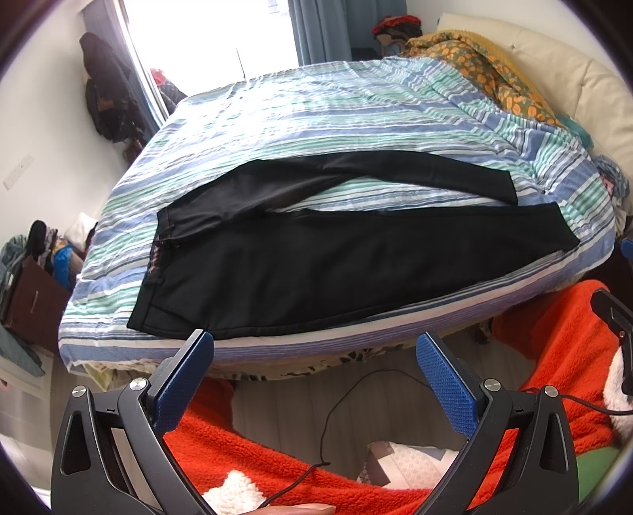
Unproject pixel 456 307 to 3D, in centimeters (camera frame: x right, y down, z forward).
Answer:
(20.4, 6.5, 30.1)

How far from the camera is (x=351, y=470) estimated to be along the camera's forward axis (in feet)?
1.651

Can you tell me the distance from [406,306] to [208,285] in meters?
0.296

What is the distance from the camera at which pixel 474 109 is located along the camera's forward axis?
0.618 metres

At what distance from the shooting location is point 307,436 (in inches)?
22.86

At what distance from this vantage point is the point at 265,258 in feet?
1.237

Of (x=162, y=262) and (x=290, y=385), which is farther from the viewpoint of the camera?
(x=290, y=385)

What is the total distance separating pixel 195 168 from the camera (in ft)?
2.043

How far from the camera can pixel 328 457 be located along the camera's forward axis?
0.535 meters

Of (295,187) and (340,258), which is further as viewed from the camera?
(295,187)

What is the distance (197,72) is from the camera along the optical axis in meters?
2.040

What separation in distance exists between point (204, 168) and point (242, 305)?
47.8 cm

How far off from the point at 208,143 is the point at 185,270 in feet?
1.857

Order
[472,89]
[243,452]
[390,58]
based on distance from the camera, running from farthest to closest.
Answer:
[390,58], [472,89], [243,452]

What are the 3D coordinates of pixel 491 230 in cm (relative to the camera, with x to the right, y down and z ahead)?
(31.6, -5.6, 34.9)

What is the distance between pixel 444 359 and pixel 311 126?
738 mm

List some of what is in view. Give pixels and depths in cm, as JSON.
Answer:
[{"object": "pants", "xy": [317, 262], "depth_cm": 36.1}]

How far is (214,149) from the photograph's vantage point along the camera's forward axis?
2.214 feet
